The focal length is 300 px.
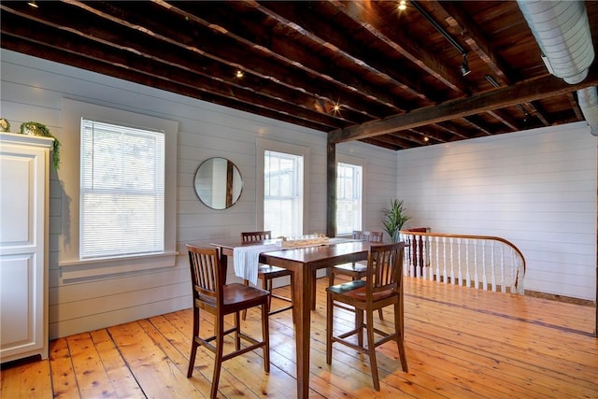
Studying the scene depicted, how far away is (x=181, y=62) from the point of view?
112 inches

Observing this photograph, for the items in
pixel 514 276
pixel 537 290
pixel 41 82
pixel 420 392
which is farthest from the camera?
pixel 537 290

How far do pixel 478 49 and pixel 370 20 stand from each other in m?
1.06

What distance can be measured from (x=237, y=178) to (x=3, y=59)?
8.19 feet

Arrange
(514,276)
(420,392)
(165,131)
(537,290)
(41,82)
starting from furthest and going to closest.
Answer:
1. (537,290)
2. (514,276)
3. (165,131)
4. (41,82)
5. (420,392)

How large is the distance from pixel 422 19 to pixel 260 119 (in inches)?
101

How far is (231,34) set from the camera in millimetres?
2346

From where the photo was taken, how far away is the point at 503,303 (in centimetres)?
397

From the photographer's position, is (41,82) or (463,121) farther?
(463,121)

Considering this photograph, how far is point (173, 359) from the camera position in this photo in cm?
249

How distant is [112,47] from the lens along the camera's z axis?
2781mm

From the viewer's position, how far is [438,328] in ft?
10.3

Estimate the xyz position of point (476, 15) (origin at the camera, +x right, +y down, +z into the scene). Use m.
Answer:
(1.37, -1.43, 2.32)

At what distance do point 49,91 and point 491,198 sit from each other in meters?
6.65

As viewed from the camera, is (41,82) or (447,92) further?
(447,92)

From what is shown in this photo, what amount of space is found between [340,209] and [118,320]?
4.03 m

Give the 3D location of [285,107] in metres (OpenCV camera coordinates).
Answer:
(-0.19, -1.28, 4.18)

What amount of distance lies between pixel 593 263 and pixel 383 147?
157 inches

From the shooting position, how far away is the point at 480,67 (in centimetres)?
316

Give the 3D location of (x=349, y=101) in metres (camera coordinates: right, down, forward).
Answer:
(0.68, -1.30, 3.98)

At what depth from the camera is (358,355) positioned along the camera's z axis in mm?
2590

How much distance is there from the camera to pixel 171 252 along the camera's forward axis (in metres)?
3.51

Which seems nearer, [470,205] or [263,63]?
[263,63]
